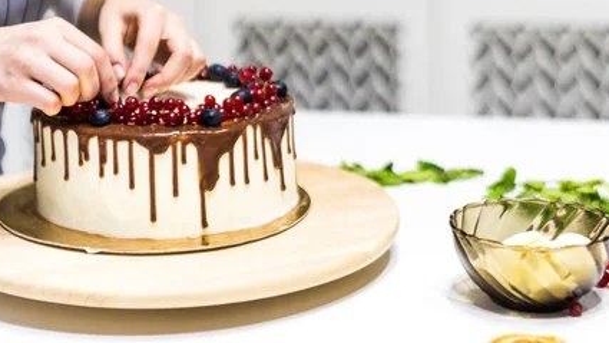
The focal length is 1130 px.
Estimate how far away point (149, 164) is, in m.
1.09
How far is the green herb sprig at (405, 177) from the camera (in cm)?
133.8
